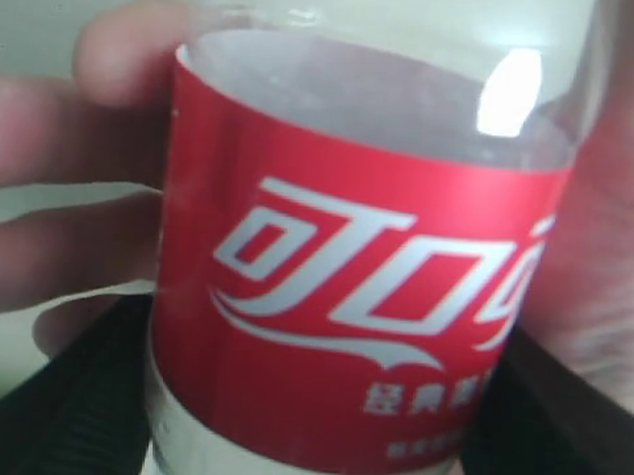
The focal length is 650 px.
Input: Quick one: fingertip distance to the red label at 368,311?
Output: Distance from the claw tips to the red label at 368,311 is estimated at 4.3 centimetres.
